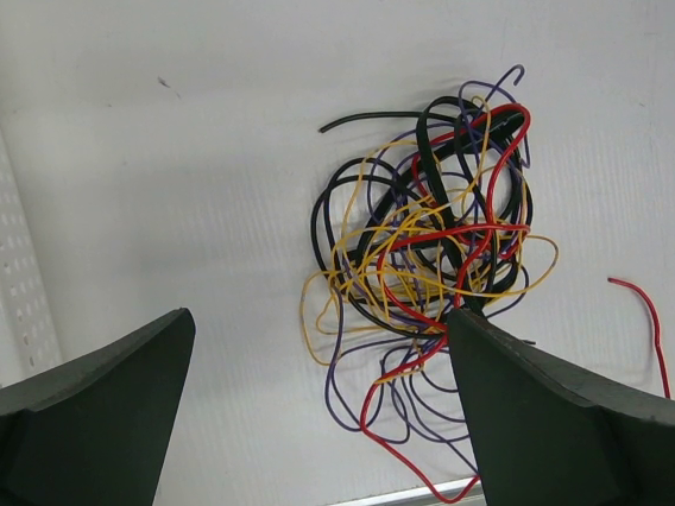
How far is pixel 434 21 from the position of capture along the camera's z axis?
282mm

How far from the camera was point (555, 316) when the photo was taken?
30.3cm

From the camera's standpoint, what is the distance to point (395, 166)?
283 millimetres

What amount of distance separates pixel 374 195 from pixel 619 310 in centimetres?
18.1

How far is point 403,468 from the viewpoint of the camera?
0.30m

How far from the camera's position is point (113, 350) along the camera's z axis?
4.05 inches

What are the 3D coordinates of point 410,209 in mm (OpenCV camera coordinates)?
(43, -25, 277)

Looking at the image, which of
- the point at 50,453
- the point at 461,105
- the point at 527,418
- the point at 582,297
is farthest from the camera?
the point at 582,297

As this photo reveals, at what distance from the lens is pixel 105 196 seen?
0.26 meters

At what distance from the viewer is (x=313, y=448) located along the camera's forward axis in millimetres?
289

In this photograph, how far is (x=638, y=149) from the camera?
303 mm

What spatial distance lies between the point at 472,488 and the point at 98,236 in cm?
28.5

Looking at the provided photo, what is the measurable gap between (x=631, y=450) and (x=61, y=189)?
288 millimetres

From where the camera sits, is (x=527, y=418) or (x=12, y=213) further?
(x=12, y=213)

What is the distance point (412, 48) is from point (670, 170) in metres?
0.19

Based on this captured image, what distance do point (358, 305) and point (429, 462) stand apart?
0.12 m

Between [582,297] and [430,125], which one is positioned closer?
[430,125]

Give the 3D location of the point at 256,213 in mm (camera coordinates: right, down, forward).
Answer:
(-48, -23, 275)

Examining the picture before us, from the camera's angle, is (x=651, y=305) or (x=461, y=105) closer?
(x=461, y=105)

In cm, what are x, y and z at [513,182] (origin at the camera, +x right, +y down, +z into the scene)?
(10.8, -4.3, 29.1)

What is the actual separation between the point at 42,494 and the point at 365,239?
0.682 ft

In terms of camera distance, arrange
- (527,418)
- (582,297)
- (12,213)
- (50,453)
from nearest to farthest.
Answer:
(50,453) → (527,418) → (12,213) → (582,297)

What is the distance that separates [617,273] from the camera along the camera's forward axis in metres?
0.31
